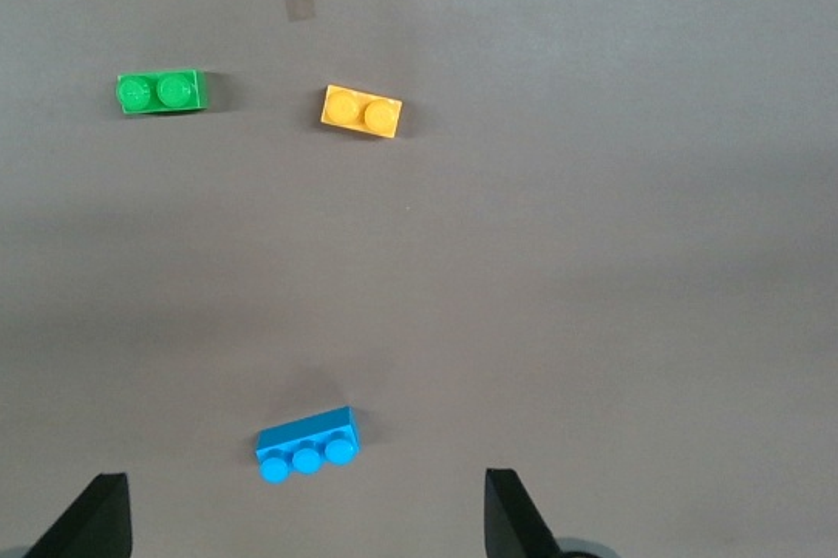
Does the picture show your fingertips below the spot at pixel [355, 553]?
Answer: no
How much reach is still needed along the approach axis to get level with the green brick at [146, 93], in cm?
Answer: 32.0 cm
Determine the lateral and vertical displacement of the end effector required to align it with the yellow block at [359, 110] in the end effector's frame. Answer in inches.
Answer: right by 0.8 in, then up by 6.0 in
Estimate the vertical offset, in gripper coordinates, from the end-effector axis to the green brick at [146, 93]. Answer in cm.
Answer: up by 16.2 cm
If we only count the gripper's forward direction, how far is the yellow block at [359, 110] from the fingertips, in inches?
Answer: 13.5 in
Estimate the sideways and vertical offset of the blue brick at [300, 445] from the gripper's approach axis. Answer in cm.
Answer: left by 3.5 cm, then down by 15.2 cm
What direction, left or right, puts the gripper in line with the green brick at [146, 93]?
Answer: left
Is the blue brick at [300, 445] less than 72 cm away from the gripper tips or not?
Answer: yes
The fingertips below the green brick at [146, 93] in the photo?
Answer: yes
